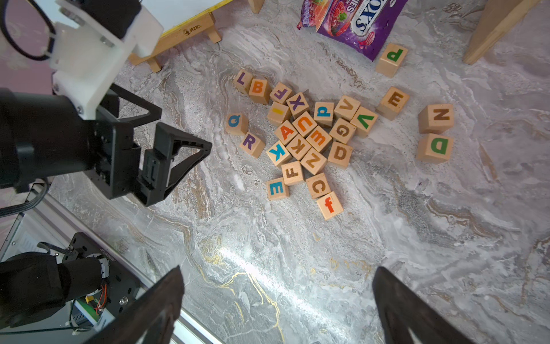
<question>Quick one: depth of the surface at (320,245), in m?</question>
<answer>Maybe 0.302m.</answer>
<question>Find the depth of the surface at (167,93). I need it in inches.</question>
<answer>About 16.9in.</answer>
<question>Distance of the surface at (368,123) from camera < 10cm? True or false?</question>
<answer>False</answer>
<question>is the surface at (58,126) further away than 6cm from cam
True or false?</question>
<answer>True</answer>
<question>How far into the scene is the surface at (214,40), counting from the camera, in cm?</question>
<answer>The surface at (214,40) sits about 41.3cm away.</answer>
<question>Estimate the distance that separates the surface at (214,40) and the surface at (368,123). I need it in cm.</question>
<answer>Straight line: 35.4cm.</answer>
